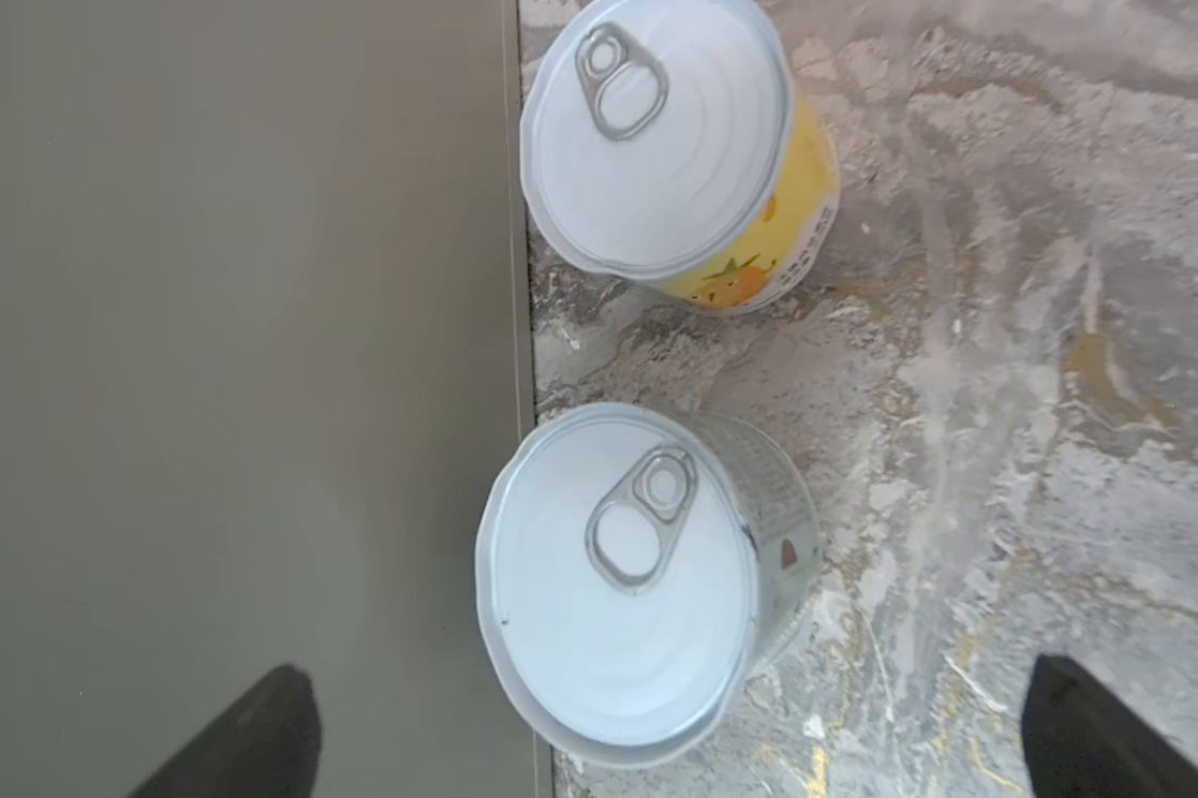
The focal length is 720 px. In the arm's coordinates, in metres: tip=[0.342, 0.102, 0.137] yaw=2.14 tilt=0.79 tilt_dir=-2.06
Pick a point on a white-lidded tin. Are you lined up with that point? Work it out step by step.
White-lidded tin: at (648, 559)
Going straight down, the gripper lands at: (844, 566)
Error right in the image ≈ -0.032 m
Error up in the image ≈ 0.007 m
Image right, in the arm's axes = (cos(yaw), sin(yaw)) = (cos(2.14), sin(2.14)) = (-0.539, 0.842)
Image up, in the arm's axes = (-sin(yaw), cos(yaw)) = (-0.842, -0.539)
Move = error right × image right + error up × image up = -0.032 × (-0.539, 0.842) + 0.007 × (-0.842, -0.539) = (0.011, -0.031) m
New position = tip + move = (0.342, 0.102) + (0.011, -0.031) = (0.353, 0.071) m
Distance to move = √(0.011² + (-0.031)²) = 0.033 m
Lined up (within 0.02 m)? 0.033 ≥ 0.02, so no
